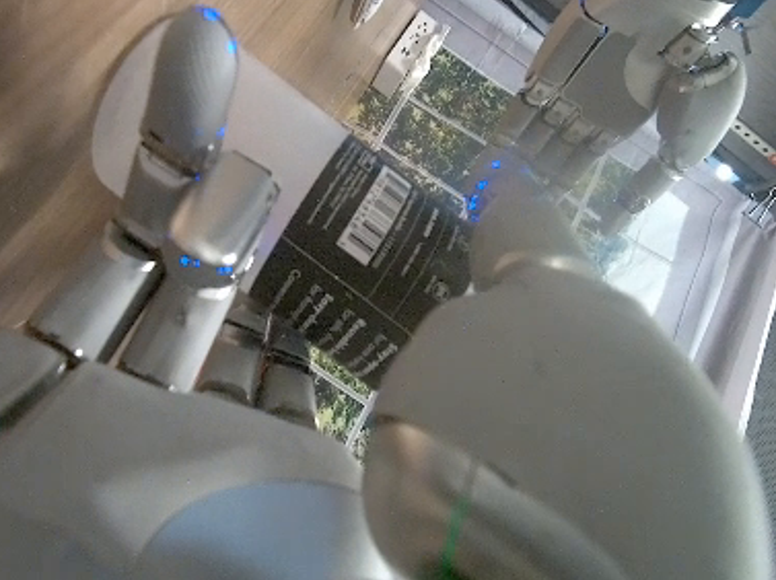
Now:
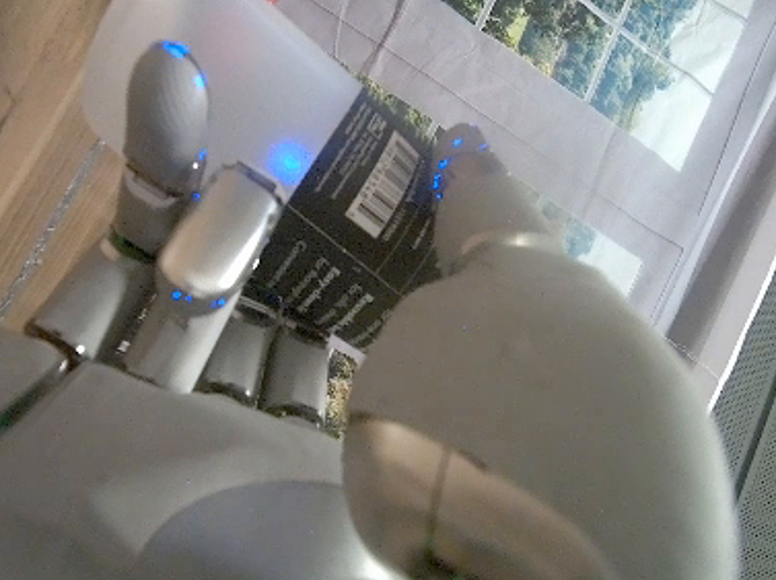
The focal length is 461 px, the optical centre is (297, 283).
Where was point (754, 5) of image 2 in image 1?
[677, 250]
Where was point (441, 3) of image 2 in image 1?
hidden
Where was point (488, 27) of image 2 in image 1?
hidden
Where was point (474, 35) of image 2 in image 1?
hidden
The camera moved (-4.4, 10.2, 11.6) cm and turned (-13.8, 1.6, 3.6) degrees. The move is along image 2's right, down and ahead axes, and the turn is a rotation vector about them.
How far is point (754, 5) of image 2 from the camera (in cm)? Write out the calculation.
Same point in image 1: (677, 250)
Lens distortion: small, but non-square pixels can throw off triangulation
Depth by eye ≈ 75.0 cm
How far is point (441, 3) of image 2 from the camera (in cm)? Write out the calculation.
Same point in image 1: hidden, so can't triangulate
Depth by eye ≈ 66.3 cm
